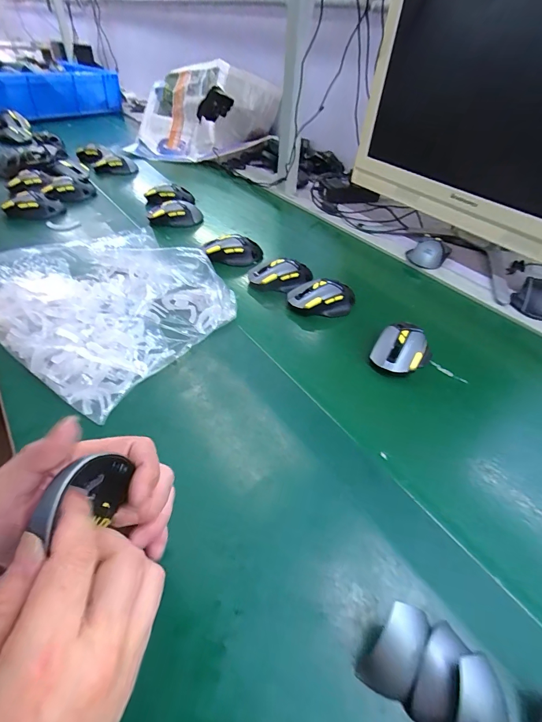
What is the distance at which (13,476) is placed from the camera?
0.647ft

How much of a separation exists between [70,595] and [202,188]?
1.00 meters

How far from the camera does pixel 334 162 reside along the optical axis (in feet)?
3.56

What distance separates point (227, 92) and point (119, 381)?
3.869ft

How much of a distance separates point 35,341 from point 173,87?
1152 mm

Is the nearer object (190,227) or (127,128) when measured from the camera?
(190,227)

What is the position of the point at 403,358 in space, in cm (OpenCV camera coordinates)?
(17.7, -0.3, 46.9)

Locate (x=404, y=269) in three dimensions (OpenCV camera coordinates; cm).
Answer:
(27.4, -18.8, 72.3)

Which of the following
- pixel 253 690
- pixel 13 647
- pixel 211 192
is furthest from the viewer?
pixel 211 192

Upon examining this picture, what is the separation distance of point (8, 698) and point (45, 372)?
0.35m

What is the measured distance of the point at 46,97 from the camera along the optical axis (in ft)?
4.49

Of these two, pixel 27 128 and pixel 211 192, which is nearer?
pixel 211 192

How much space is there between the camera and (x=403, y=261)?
2.365 ft

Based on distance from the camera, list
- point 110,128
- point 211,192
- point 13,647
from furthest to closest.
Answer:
1. point 110,128
2. point 211,192
3. point 13,647

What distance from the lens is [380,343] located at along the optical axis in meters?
0.49

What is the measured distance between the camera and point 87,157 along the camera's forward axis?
1024 millimetres

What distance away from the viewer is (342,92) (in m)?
0.96

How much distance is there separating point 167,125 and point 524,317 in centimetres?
121.5

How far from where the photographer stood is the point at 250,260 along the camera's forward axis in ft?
2.19

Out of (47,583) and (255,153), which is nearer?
(47,583)

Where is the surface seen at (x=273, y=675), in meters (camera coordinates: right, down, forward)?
(0.002, 0.223, 0.249)

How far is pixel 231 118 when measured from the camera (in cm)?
116.4

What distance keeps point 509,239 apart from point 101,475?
68.6 cm
